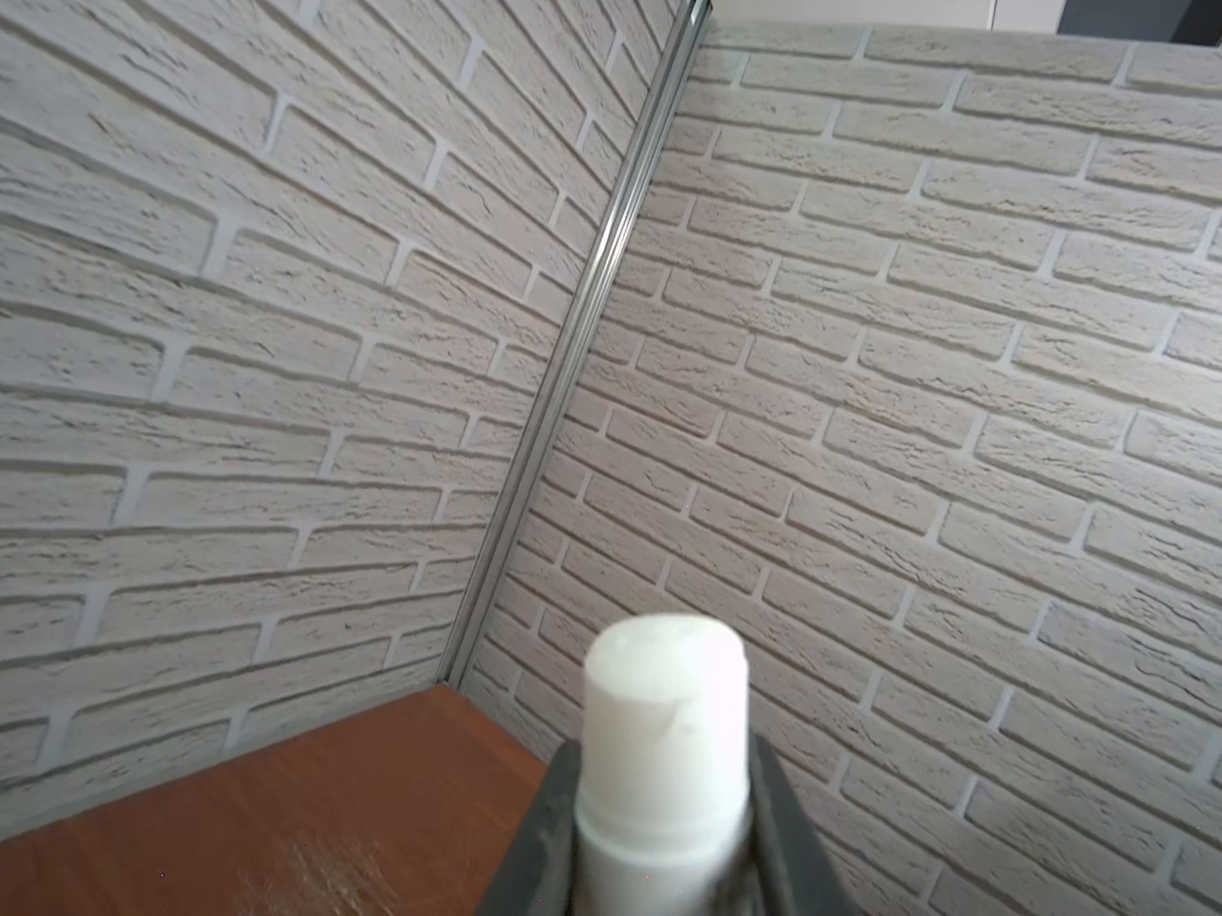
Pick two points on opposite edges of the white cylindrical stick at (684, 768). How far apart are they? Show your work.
Real span: about 2.2 cm
Edge pixels: (582, 767), (747, 770)
Span in pixels = sqrt((747 - 582)^2 + (770 - 767)^2) = 165 px
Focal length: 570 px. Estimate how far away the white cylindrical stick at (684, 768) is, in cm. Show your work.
Distance from the camera = focal length * real span / span in pixels = 570 * 2.2 / 165 = 7.6 cm
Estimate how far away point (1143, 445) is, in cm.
53.4
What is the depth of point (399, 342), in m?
0.578
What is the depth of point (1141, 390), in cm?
53.7
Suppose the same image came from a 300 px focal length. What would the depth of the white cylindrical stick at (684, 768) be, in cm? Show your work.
Distance from the camera = focal length * real span / span in pixels = 300 * 2.2 / 165 = 4.0 cm
